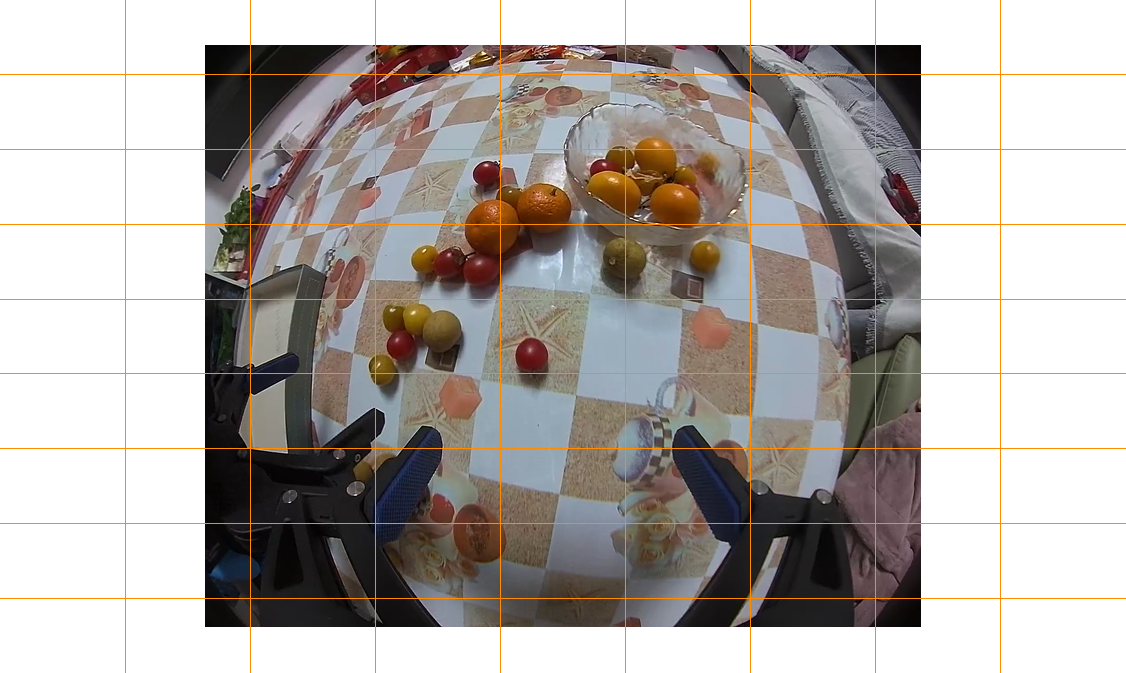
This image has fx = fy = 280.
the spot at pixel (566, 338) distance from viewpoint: 17.4 cm.
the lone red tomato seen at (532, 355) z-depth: 15.9 cm.
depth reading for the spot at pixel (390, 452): 17.6 cm.
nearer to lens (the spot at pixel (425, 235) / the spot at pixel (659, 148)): The spot at pixel (659, 148).
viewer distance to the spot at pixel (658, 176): 15.5 cm.
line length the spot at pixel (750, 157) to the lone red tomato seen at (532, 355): 28.9 cm.
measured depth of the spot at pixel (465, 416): 17.4 cm.
